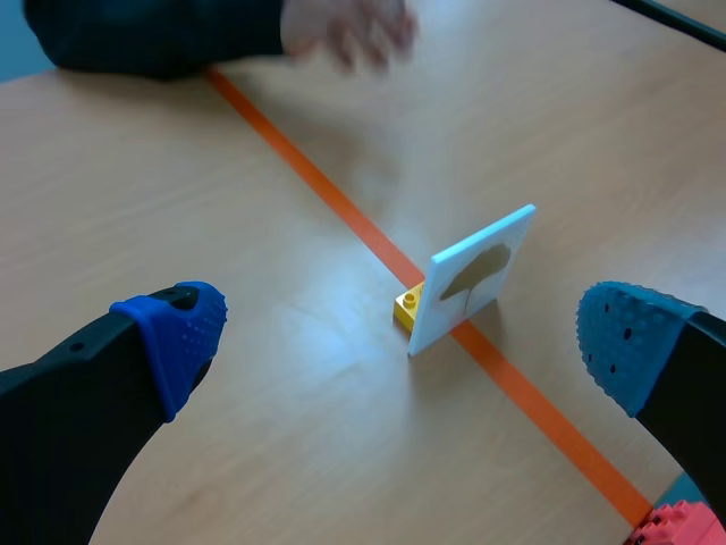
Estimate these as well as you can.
I'm trying to tell which is farther from the camera, the spot at pixel (104, 181) or the spot at pixel (597, 31).

The spot at pixel (597, 31) is further away.

Quick one: depth of the spot at pixel (120, 224) in inches? Roughly is fine.

Around 15 inches.

Say which is more distant from the camera: the spot at pixel (15, 315) or the spot at pixel (93, 484).

The spot at pixel (15, 315) is farther.

Along the viewing direction, how far away is the spot at pixel (393, 235) in inches? Roughly is fine.

15 inches, roughly.

What's the distance from my viewpoint to the spot at pixel (330, 422) in inches? Roughly is fine.

The spot at pixel (330, 422) sits about 11 inches away.

Find the distance between the spot at pixel (104, 181) and the spot at pixel (393, 235). Answer in inches. Roughly is fine.

Roughly 10 inches.

